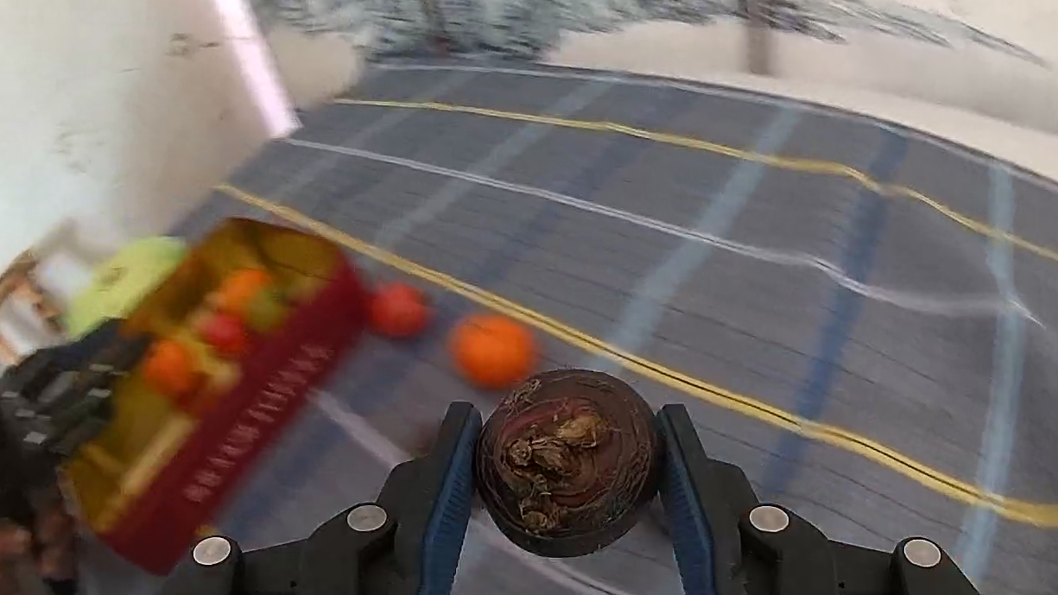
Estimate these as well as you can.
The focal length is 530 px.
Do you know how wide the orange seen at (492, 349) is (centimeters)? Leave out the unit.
4.7
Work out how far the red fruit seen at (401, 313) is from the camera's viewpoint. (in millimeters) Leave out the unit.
312
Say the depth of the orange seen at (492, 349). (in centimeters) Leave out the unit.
27.4
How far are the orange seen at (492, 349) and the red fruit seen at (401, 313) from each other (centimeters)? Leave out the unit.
7.4
